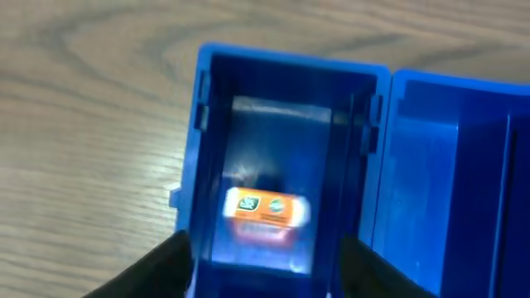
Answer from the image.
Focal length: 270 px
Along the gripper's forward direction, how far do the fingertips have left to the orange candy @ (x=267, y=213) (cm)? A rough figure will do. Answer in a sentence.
The along-axis distance from the fingertips to the orange candy @ (x=267, y=213) works out to 7 centimeters.

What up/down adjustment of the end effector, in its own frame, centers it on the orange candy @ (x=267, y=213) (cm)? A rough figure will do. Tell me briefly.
The gripper should go 4 centimeters down.

